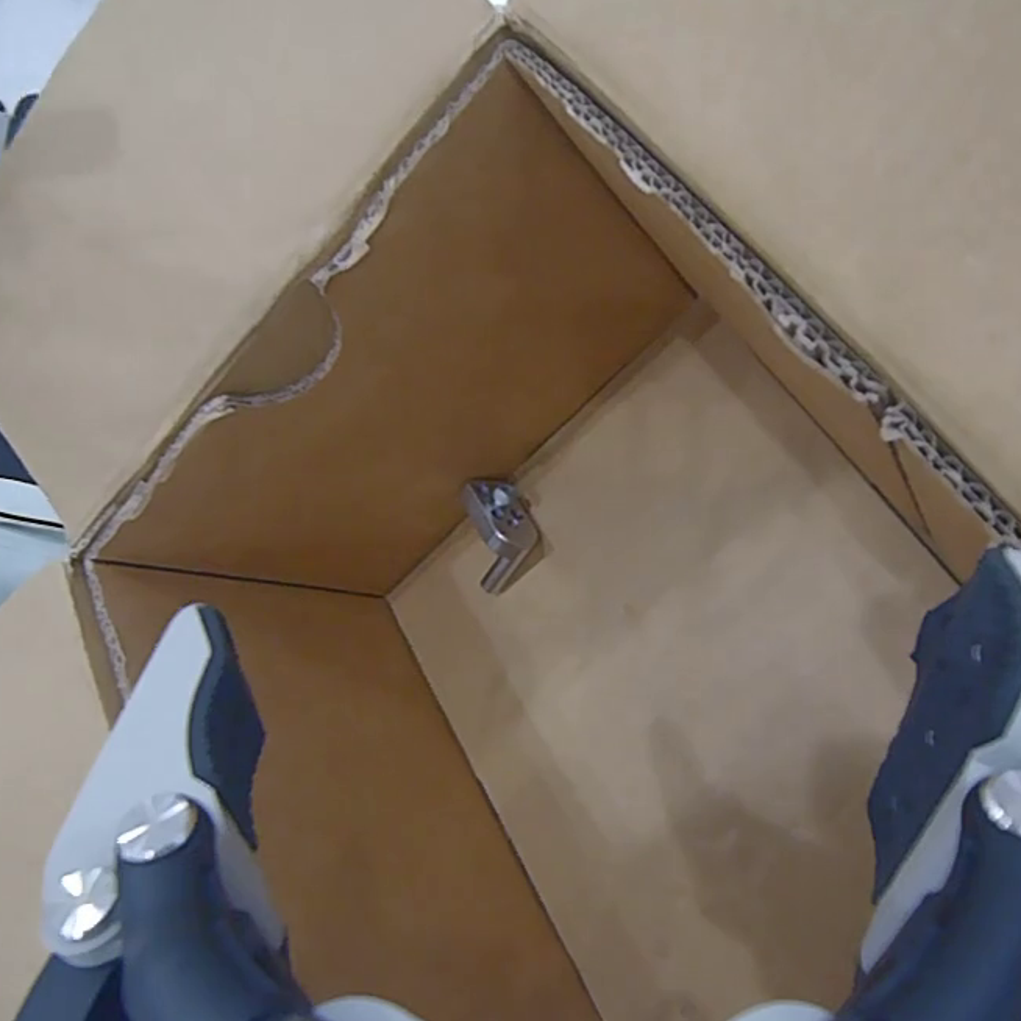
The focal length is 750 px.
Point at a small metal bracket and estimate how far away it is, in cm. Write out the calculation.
Position in the image: (497, 511)
Edges: (493, 479), (514, 578)
Apparent size = sqrt((514 - 493)^2 + (578 - 479)^2) = 101 px
True size: about 3.9 cm
Depth = focal length * true size / apparent size = 750 * 3.9 / 101 = 29.0 cm
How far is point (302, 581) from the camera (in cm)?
28.1
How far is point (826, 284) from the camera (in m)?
0.128
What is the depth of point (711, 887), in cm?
24.9
